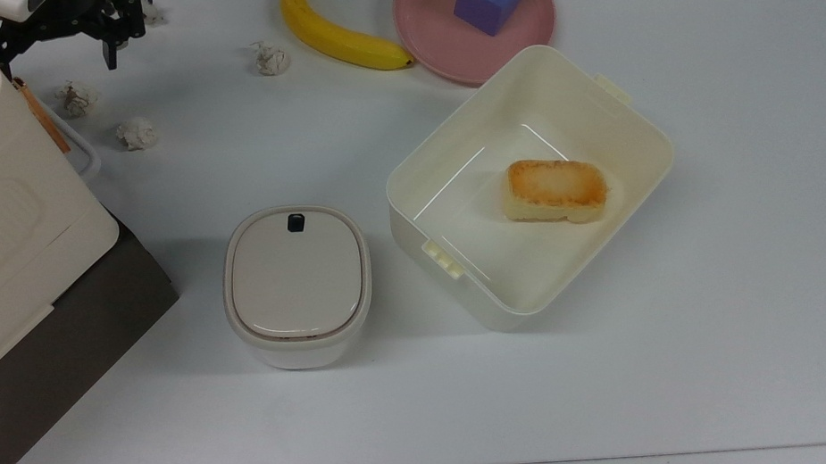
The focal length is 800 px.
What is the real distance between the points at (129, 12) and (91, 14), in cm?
3.4
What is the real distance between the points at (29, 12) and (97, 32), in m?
0.139
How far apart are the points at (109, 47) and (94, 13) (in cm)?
5.7
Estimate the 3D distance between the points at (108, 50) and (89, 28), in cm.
5.2
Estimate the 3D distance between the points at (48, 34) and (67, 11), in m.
0.067
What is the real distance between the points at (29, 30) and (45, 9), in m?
0.055
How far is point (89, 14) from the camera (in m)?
0.690
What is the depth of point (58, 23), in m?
0.682
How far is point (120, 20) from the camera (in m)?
0.736
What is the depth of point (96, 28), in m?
0.699
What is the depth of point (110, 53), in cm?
74.8
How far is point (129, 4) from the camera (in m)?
0.698
